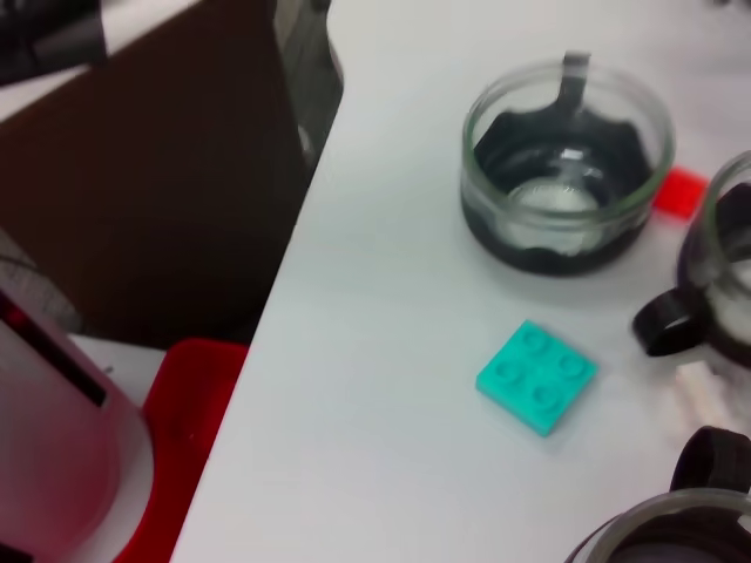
the teal block real width = 3 cm.
the teal block camera depth = 25 cm.
